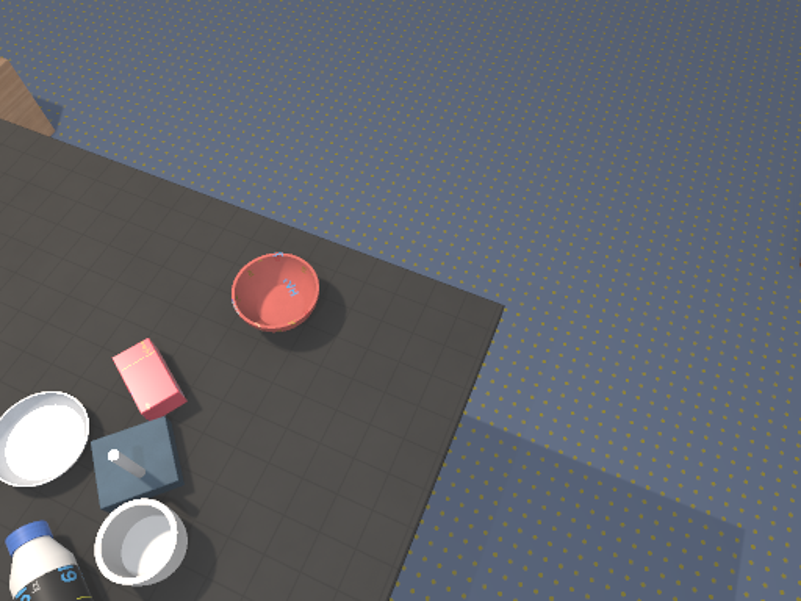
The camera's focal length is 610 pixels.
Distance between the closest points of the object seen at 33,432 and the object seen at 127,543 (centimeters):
6.8 cm
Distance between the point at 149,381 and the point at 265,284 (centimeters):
14.4 cm
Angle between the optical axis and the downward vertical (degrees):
29°
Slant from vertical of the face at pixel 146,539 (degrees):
90°
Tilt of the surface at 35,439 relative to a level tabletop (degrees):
0°
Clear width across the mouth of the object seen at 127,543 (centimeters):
5.3 cm
